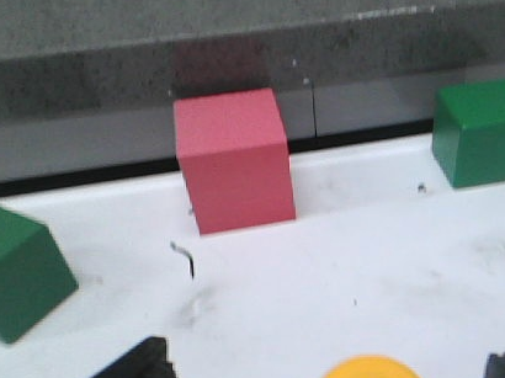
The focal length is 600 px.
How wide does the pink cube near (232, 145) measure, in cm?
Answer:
6cm
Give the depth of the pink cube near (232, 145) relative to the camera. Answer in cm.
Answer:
32cm
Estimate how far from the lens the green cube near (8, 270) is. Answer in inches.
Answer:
11in
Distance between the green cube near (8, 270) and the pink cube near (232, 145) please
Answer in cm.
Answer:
12cm
